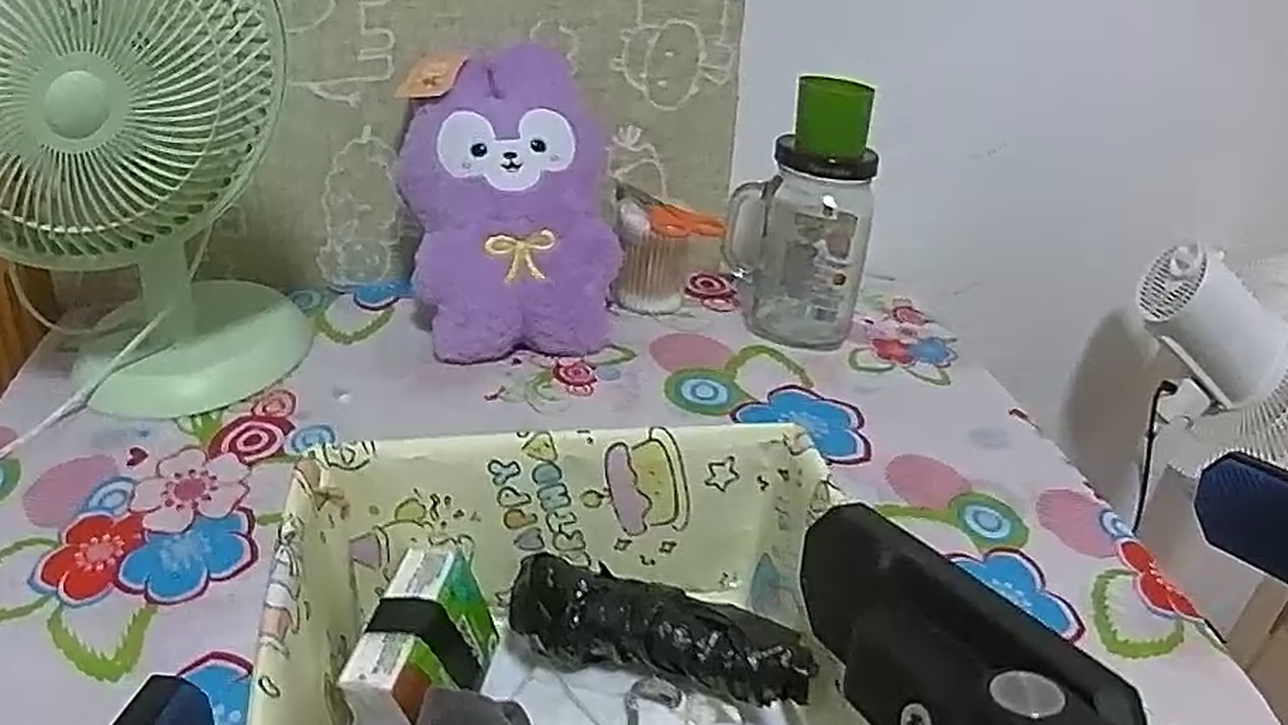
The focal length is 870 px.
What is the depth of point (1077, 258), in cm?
74.3
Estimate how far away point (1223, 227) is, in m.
0.741
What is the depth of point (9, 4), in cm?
32.2
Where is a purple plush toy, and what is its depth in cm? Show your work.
Pixel: (498, 158)
Edges: (418, 218), (600, 191)
Size in the image = √((600 − 418)² + (218 − 191)²) = 184 px
True size ≈ 12.1 cm
Depth = focal length × true size / size in the image = 870 × 12.1 / 184 = 57.2 cm
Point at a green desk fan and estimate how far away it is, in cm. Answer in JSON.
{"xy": [90, 57], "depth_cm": 34.5}
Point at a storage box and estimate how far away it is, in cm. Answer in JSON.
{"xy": [710, 509], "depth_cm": 34.1}
